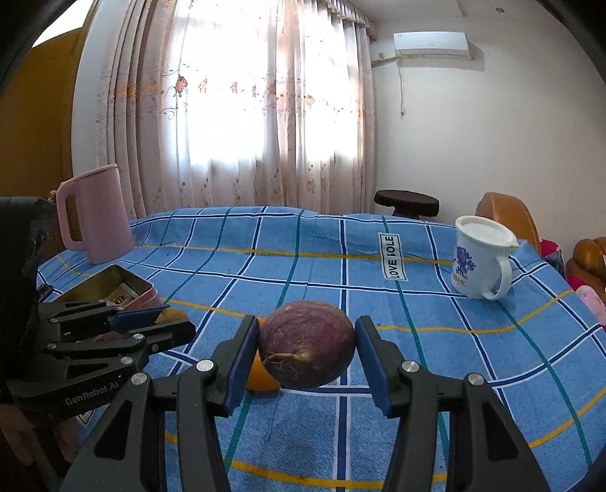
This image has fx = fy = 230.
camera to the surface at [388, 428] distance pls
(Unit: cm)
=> That's 12.9 centimeters.
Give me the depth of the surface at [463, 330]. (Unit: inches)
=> I'd estimate 8.5 inches.
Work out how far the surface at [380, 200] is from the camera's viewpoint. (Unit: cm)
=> That's 194.5 centimeters.
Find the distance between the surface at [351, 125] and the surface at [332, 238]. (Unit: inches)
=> I'd say 78.4 inches.
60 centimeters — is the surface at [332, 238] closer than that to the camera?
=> yes
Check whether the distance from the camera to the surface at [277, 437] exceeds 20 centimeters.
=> no
